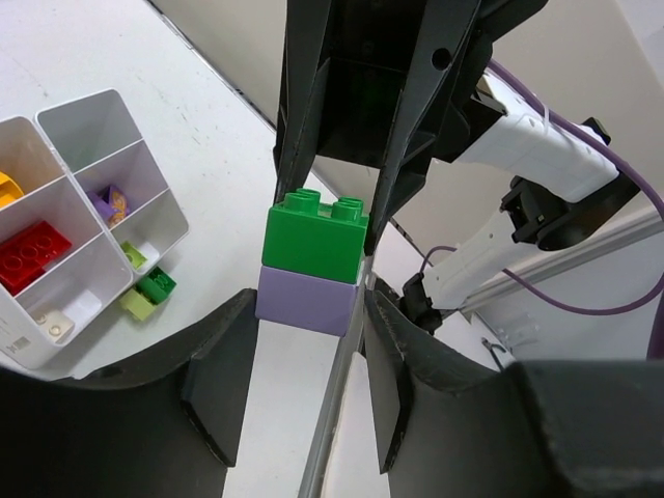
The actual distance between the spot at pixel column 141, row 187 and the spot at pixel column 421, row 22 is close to 37.3 centimetres.
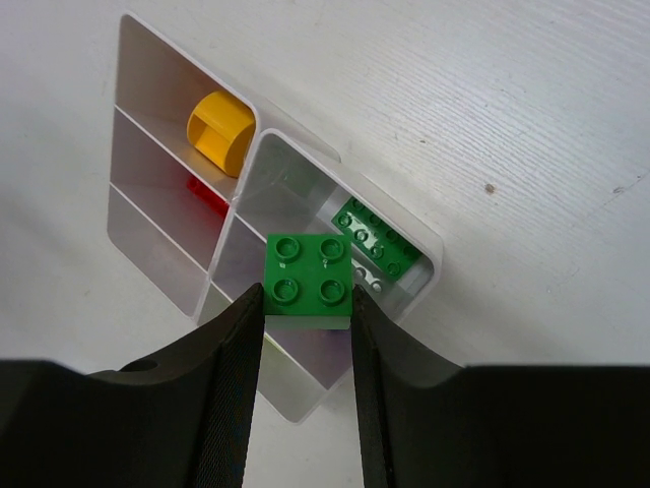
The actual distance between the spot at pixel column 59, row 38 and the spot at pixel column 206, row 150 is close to 27.4 centimetres.
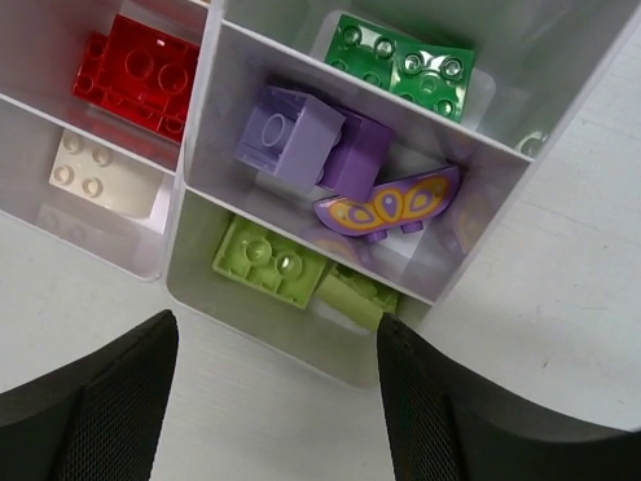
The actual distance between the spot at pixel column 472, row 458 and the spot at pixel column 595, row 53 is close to 10.4 centimetres.
